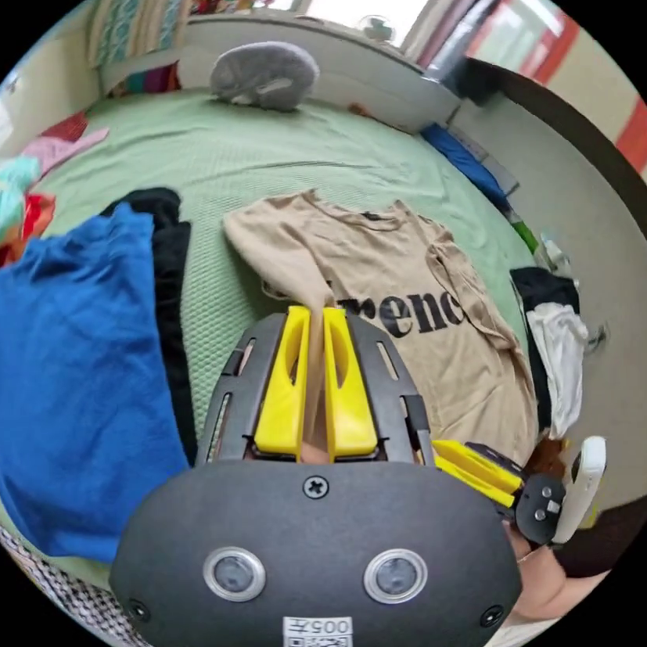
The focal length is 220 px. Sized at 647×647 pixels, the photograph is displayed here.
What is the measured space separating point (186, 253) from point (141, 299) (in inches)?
4.92

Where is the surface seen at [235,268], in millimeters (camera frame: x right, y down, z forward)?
(-118, -73, 273)

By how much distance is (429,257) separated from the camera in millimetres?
407

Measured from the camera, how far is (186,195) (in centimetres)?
29.6

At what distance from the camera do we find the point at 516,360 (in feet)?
1.183

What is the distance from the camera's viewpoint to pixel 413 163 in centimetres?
71.1

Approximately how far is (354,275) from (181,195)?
13.04 inches

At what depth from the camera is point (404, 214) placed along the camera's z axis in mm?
440

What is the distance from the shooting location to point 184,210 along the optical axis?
0.282m

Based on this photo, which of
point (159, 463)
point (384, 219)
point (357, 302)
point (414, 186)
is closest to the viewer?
point (159, 463)

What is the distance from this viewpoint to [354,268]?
338 mm

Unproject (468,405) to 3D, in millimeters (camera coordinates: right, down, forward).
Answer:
(236, 134, 298)

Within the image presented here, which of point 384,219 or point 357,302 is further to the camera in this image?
point 384,219

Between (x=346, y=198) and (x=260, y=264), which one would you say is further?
(x=346, y=198)

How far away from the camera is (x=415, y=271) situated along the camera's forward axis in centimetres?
38.3

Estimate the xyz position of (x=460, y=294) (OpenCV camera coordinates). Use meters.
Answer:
(0.271, -0.056, 0.384)

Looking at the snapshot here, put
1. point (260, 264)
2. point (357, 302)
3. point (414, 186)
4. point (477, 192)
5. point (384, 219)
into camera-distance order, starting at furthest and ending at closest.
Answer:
point (477, 192) → point (414, 186) → point (384, 219) → point (357, 302) → point (260, 264)

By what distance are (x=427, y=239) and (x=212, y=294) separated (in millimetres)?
442

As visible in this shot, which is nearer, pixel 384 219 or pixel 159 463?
pixel 159 463

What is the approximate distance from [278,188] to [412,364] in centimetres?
38.7

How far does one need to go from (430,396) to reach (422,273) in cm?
22.6

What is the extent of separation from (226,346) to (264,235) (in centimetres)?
17.2

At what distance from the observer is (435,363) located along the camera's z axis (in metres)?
0.313
